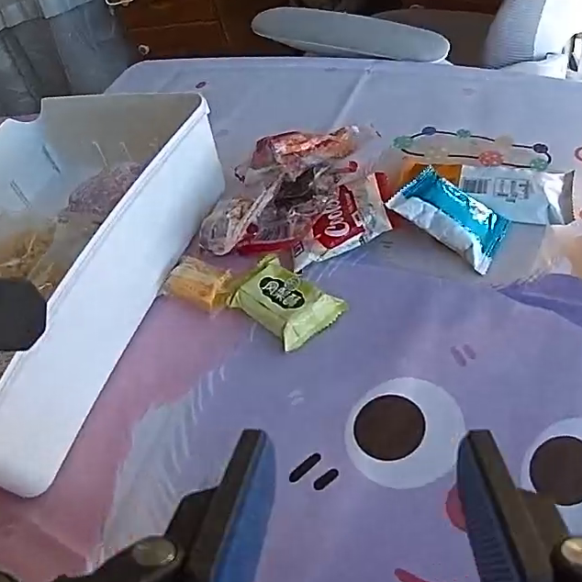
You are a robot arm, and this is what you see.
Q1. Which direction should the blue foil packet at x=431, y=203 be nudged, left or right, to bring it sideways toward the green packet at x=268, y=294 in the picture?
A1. left

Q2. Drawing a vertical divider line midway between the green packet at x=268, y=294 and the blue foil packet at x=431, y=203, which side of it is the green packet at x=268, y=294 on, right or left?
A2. left

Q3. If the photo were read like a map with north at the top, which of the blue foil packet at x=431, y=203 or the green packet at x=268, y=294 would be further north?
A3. the blue foil packet

